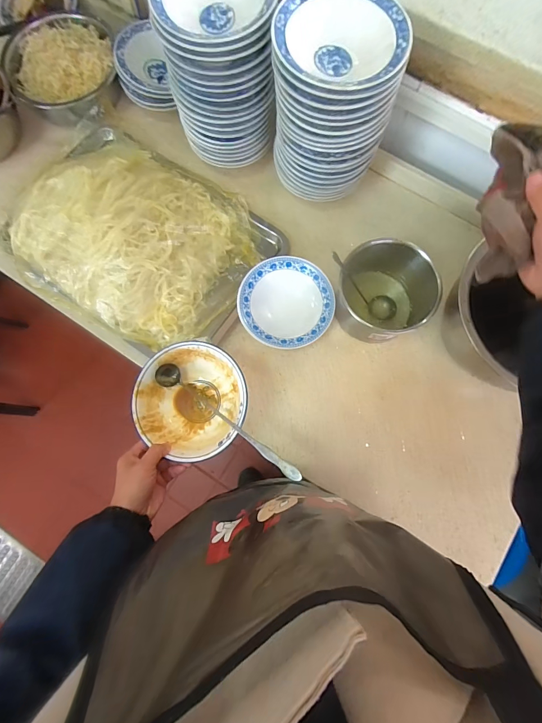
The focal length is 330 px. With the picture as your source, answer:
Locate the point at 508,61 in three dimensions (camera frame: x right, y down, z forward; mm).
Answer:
(311, -393, 429)

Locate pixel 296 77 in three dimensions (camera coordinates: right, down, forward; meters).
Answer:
(0.031, -0.352, 0.405)

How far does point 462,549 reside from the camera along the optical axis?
54.4 cm

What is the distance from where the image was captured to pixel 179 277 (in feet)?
1.94

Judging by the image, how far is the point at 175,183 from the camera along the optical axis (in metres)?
0.61

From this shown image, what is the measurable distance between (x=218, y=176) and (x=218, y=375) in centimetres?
43.2

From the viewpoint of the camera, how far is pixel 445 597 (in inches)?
9.16

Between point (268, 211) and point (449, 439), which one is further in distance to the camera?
point (268, 211)

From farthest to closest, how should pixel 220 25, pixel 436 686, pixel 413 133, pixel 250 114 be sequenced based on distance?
1. pixel 413 133
2. pixel 250 114
3. pixel 220 25
4. pixel 436 686

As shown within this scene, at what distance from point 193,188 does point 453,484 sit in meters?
0.70

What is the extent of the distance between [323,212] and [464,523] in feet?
2.01

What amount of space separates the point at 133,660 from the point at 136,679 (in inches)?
0.48

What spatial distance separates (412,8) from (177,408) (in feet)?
2.08

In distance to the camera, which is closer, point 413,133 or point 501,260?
point 501,260

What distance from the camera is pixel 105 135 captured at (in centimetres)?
66.9

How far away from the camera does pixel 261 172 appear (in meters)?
0.68

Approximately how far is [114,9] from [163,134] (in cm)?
32.4

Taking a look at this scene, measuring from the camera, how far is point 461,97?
52.3 cm

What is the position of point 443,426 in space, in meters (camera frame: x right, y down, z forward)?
(0.299, 0.113, 0.586)

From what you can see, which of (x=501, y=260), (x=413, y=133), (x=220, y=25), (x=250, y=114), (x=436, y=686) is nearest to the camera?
(x=436, y=686)

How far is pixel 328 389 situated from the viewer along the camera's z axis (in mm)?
598

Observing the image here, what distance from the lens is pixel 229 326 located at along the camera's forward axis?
611mm
